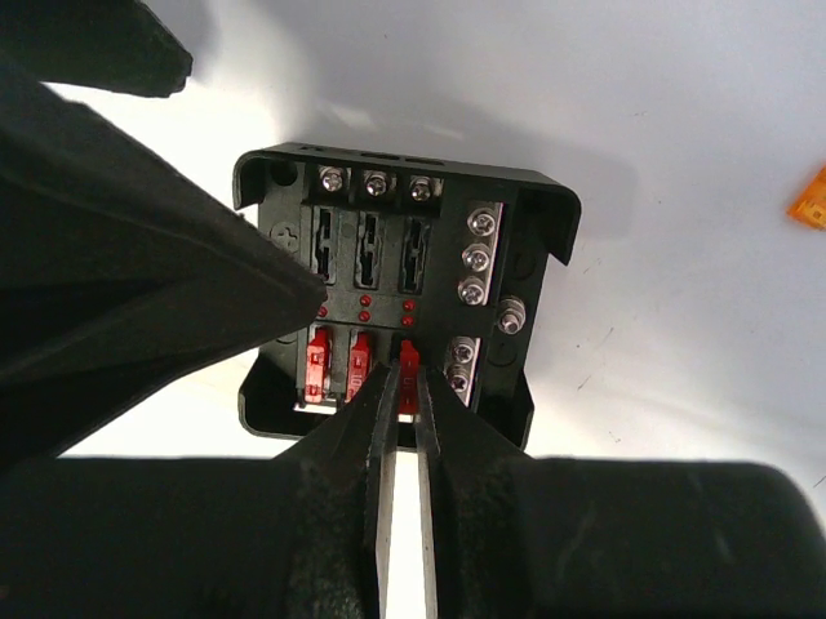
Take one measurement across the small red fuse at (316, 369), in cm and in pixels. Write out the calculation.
Real size ≈ 2.3 cm
Edges: (314, 403), (320, 328)
Apparent size = sqrt((320 - 314)^2 + (403 - 328)^2) = 75 px
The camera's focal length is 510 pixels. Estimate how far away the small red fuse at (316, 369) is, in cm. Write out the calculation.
Depth = focal length * real size / apparent size = 510 * 2.3 / 75 = 15.6 cm
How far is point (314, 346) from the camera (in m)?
0.150
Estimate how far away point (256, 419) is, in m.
0.160
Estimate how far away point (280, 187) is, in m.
0.150
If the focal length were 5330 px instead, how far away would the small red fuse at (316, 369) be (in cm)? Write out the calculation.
Depth = focal length * real size / apparent size = 5330 * 2.3 / 75 = 163.5 cm
